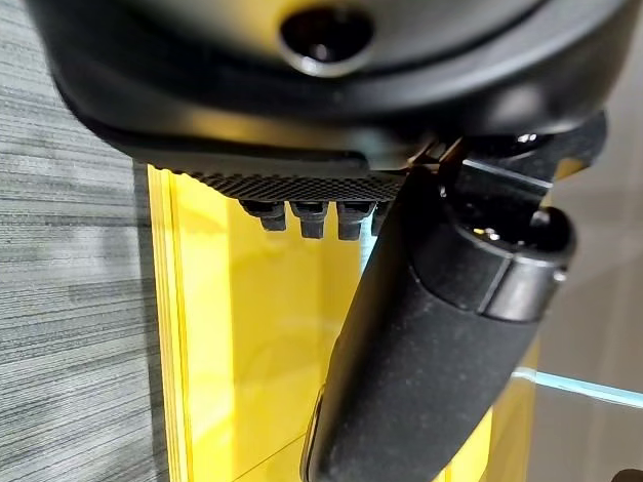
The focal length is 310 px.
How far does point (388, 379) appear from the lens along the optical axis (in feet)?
0.24

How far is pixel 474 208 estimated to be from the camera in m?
0.06

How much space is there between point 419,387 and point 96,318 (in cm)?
64.1

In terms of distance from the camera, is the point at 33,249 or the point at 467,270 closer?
the point at 467,270

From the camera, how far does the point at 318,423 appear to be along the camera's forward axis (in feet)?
0.32

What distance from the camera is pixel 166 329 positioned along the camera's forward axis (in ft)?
1.50

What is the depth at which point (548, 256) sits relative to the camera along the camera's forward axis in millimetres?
55

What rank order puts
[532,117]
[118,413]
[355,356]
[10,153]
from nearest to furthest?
[532,117]
[355,356]
[10,153]
[118,413]

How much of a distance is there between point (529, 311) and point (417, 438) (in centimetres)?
4.3

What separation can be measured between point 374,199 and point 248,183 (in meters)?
0.04

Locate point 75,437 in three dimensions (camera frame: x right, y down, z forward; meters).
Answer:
(-0.418, 0.335, 0.536)

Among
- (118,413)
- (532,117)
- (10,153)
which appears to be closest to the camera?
(532,117)

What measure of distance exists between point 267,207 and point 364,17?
0.348 ft

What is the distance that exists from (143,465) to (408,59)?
82.8 cm

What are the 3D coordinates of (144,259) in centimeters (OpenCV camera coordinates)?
(-33.2, 3.7, 60.5)

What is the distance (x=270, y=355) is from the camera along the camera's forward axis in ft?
1.89

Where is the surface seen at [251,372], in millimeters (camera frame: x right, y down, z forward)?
(-122, 232, 546)

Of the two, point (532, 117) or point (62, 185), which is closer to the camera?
point (532, 117)

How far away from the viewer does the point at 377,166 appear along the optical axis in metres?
0.06

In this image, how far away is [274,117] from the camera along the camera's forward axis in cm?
5.2

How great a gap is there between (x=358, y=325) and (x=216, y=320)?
1.514 feet

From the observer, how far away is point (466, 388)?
67 millimetres

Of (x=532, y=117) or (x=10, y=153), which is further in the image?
(x=10, y=153)
